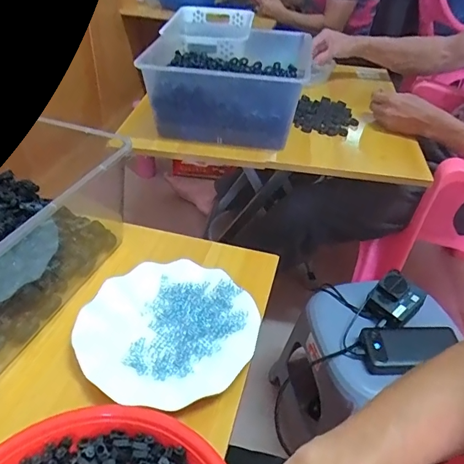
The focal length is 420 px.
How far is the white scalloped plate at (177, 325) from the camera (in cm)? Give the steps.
Opposite edges: (71, 335), (258, 335)
True span ≈ 20.1 cm
Span in the image = 258 - 71 = 187 px
Distance = focal length · true span / span in the image = 420 · 20.1 / 187 = 45.1 cm
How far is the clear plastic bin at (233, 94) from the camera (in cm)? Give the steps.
Opposite edges: (134, 62), (311, 62)
True span ≈ 35.9 cm
Span in the image = 311 - 134 = 177 px
Distance = focal length · true span / span in the image = 420 · 35.9 / 177 = 85.2 cm
